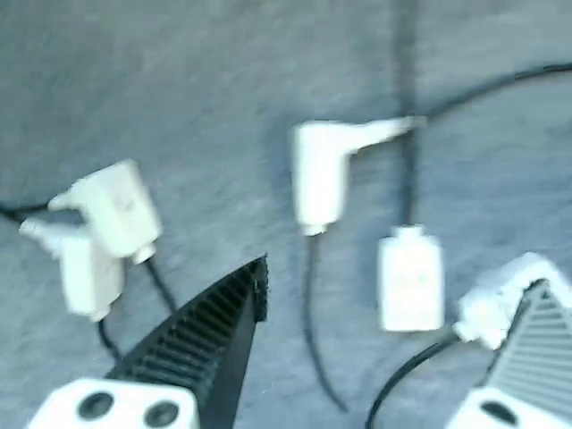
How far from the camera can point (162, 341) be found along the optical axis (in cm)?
9.5

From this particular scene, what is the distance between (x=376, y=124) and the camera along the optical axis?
0.210 meters

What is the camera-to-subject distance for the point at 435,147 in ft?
0.719

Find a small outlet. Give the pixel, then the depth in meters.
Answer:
(411, 299), 0.221 meters

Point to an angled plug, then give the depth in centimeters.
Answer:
(322, 171), 20.4 centimeters

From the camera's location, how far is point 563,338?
0.089 m

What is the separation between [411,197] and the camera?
0.227m

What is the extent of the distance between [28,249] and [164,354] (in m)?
0.232

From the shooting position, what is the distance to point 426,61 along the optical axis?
212 mm

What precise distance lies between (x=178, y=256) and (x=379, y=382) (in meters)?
0.148

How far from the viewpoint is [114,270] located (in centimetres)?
24.7

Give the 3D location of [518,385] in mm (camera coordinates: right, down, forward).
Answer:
(46, 33, 79)

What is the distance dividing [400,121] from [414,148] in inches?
0.67

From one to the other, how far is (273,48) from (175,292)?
0.525 feet

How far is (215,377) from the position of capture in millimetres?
88

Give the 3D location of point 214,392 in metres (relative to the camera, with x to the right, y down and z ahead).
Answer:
(-0.015, 0.037, 0.087)
